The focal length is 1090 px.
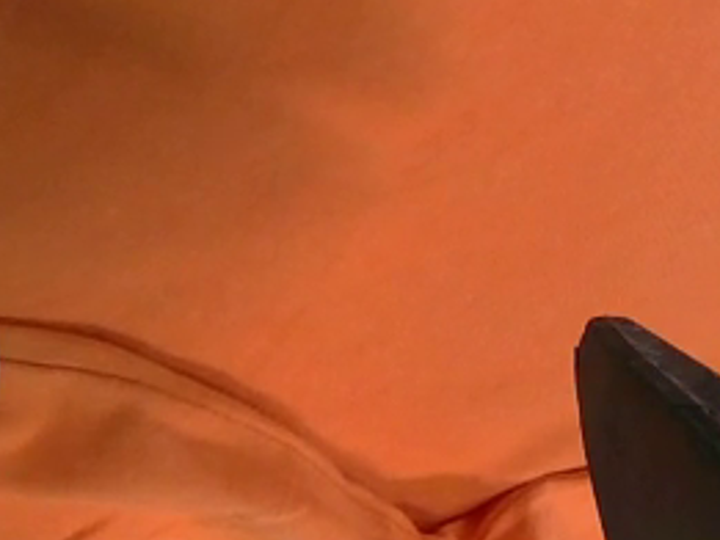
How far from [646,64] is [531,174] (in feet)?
0.098

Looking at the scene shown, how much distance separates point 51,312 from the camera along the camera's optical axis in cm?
15.6

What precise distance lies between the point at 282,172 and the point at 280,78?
0.016 metres

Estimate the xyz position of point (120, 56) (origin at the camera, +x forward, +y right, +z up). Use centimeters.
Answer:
(13.8, -3.1, 2.8)

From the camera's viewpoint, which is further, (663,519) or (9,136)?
(9,136)

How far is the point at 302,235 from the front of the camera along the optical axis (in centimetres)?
17.3

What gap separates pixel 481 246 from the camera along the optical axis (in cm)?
20.1

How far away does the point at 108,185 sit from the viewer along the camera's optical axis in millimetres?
149

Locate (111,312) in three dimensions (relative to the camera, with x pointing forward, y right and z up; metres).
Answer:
(0.162, -0.037, -0.006)

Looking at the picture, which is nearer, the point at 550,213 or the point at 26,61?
the point at 26,61

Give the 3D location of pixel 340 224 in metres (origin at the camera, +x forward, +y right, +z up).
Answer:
(0.177, -0.003, 0.008)

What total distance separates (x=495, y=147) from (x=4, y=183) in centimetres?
8.5

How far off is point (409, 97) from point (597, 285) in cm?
8.0

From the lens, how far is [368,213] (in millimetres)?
178

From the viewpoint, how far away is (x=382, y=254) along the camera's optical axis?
187mm

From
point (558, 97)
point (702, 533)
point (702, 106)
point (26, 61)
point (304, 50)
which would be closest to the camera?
point (702, 533)

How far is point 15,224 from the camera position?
0.473 ft

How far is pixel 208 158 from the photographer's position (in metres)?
0.155

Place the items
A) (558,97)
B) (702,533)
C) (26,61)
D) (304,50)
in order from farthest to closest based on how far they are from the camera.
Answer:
(558,97), (304,50), (26,61), (702,533)

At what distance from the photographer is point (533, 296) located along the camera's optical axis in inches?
8.60

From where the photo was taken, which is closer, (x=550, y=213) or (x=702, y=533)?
(x=702, y=533)

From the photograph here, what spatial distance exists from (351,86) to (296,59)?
0.011 m

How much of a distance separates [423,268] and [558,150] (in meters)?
0.033
